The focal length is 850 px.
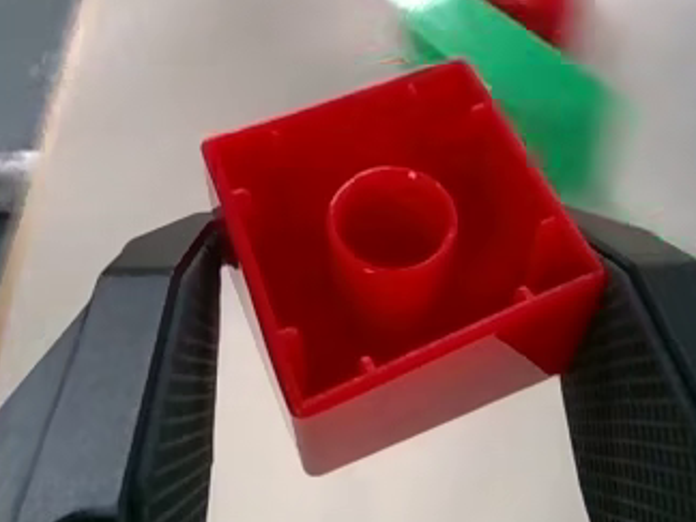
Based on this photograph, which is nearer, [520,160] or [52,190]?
[520,160]

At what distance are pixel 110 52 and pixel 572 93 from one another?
14.2 centimetres

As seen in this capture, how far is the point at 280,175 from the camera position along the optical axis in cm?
9.5

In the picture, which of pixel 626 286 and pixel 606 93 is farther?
pixel 606 93

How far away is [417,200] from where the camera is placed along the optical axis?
0.294 ft

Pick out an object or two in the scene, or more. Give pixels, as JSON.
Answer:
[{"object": "red block", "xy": [402, 258]}]

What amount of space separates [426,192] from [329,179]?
14 millimetres

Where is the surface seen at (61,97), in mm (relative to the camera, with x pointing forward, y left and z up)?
(239, 82, 47)

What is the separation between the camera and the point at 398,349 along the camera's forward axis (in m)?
0.09

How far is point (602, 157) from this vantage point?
0.20 metres

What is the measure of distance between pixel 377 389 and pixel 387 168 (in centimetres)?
2.3

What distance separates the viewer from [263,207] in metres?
0.10

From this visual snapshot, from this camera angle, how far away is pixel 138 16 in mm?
258

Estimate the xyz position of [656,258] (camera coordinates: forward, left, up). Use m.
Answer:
(0.078, -0.028, 0.000)

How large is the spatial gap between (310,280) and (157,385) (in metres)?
0.03

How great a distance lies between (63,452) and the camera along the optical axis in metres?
0.06

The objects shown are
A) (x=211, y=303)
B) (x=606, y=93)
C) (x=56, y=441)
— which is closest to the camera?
(x=56, y=441)

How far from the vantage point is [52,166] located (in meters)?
0.22
